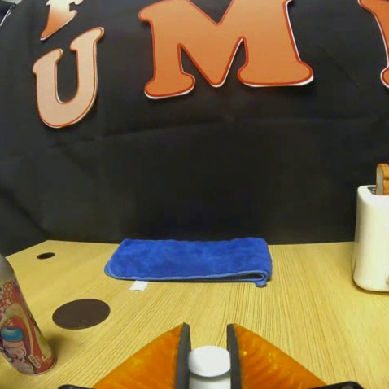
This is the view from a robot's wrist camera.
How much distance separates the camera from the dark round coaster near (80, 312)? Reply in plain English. The camera is separated from the dark round coaster near (80, 312) by 34.1cm.
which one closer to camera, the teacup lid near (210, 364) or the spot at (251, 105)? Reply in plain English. The teacup lid near (210, 364) and the spot at (251, 105) differ in depth, and the closer of them is the teacup lid near (210, 364).
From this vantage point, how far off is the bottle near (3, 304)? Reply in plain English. The bottle near (3, 304) is at a depth of 16.9cm.
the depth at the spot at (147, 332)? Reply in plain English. The spot at (147, 332) appears at a camera distance of 29.1cm.
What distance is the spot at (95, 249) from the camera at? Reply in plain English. The spot at (95, 249) sits 64.2cm from the camera.
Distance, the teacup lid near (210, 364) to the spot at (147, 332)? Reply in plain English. A string stretched from the teacup lid near (210, 364) to the spot at (147, 332) would measure 23.2cm.
